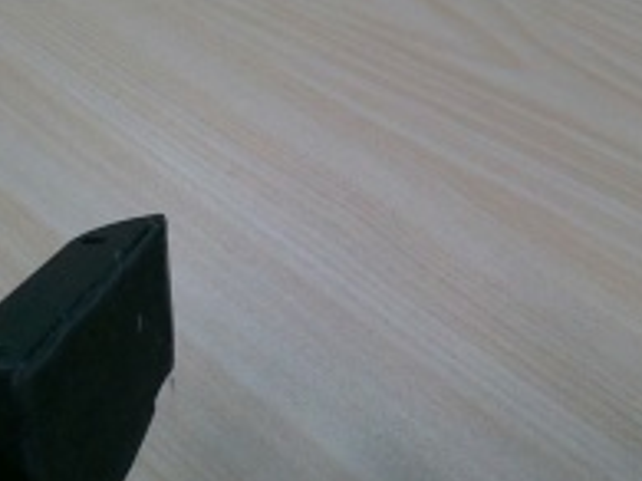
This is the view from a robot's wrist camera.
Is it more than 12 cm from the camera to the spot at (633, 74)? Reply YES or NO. YES
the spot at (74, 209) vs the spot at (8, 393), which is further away the spot at (74, 209)
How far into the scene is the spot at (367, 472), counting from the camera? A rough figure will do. around 14 cm
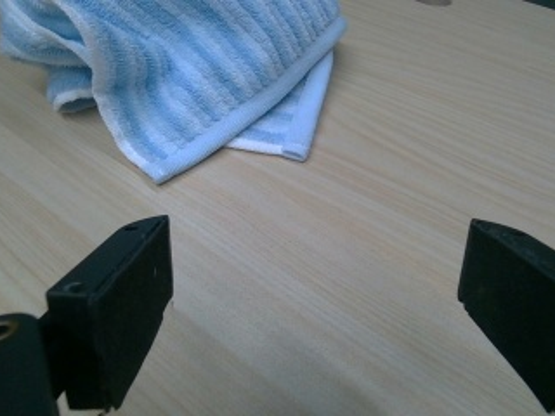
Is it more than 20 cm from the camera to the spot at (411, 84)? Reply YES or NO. YES
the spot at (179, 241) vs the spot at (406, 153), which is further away the spot at (406, 153)
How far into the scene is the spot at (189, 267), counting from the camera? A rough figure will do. around 15 cm
